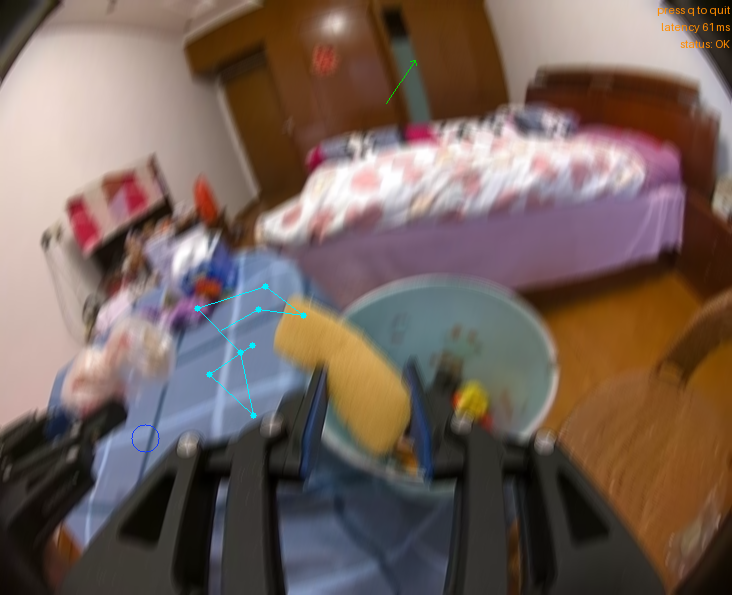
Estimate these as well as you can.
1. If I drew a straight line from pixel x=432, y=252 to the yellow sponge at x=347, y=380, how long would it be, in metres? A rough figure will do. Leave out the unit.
0.8
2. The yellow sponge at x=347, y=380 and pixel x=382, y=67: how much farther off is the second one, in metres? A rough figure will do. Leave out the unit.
2.2
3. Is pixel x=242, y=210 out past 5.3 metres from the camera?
No
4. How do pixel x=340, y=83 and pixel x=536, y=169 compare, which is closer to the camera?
pixel x=536, y=169
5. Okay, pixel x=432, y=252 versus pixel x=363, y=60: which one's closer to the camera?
pixel x=432, y=252
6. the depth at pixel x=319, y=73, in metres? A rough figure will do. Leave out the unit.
2.4
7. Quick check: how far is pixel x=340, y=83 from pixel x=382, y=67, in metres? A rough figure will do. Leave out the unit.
0.5
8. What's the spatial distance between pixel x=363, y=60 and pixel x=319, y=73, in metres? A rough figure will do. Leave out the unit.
0.5
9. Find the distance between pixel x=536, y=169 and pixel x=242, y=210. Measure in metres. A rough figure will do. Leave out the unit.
3.6
